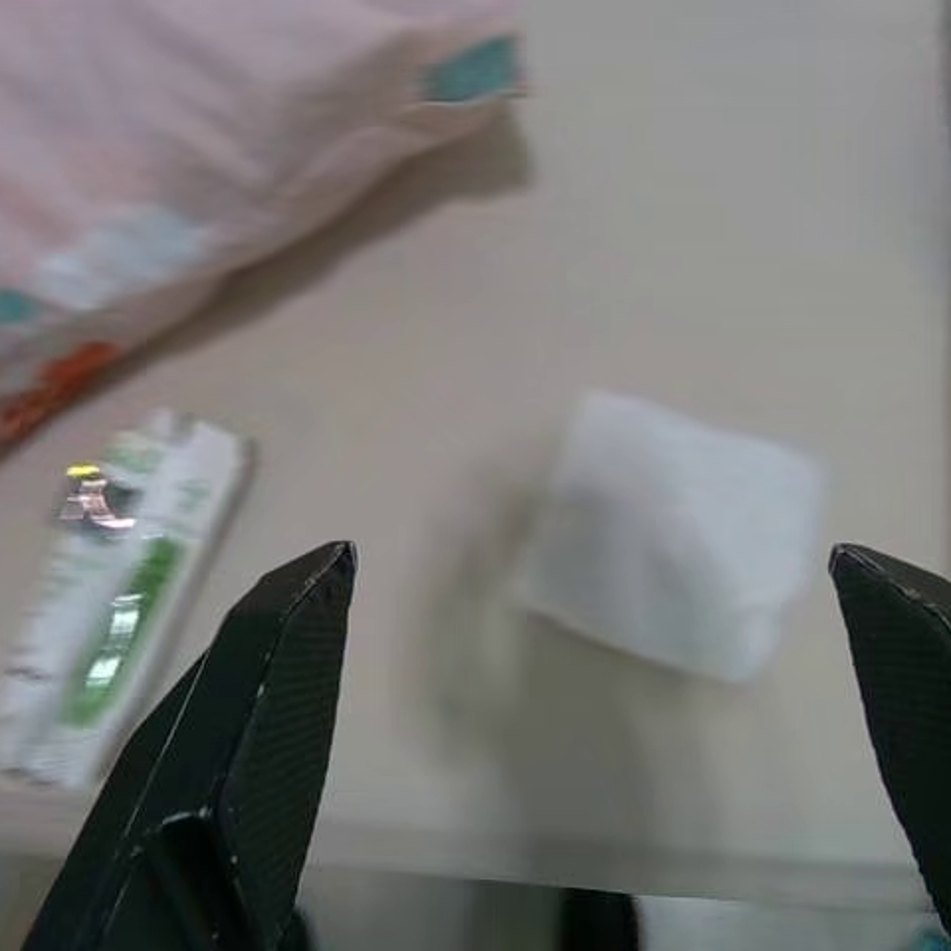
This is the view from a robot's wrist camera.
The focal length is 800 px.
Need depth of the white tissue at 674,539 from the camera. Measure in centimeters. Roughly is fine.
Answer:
30
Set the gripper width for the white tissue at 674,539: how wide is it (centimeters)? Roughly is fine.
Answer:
10
